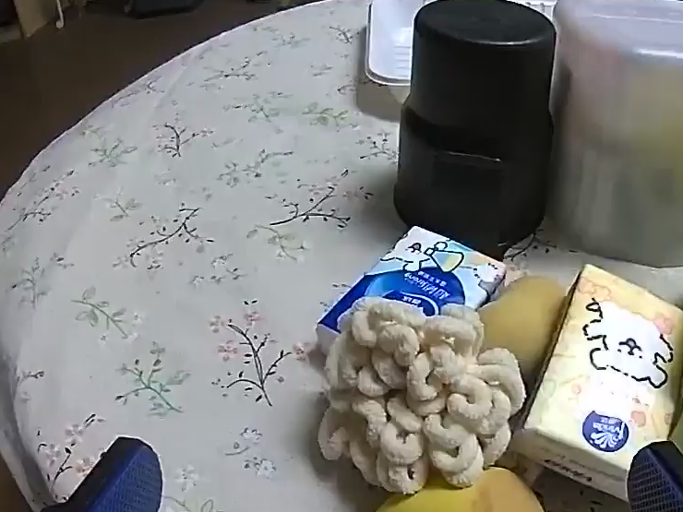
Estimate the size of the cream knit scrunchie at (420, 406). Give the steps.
True span ~ 6.0 cm
Edge pixels: (412, 496), (432, 314)
Span in the image = sqrt((432 - 412)**2 + (496 - 314)**2) = 183 px
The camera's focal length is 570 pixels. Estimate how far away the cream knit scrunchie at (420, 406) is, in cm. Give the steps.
Distance = focal length * true span / span in the image = 570 * 6.0 / 183 = 18.7 cm
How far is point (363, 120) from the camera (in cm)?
38.7
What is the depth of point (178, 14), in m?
1.825
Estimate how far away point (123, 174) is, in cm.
35.3
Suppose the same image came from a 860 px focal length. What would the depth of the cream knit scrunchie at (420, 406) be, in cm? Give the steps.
Distance = focal length * true span / span in the image = 860 * 6.0 / 183 = 28.2 cm
